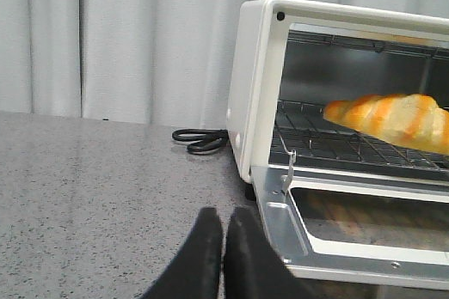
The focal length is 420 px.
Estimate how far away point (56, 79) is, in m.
0.648
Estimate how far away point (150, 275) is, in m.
0.301
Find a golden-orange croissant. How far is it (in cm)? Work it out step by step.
Pixel: (409, 121)
Endpoints: (403, 146), (413, 94)
Apparent span = √((413 − 403)² + (146 − 94)²) = 53 px
Real span ≈ 5.5 cm
Distance = focal length × real span / apparent span = 420 × 5.5 / 53 = 43.6 cm
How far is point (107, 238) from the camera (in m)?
0.341
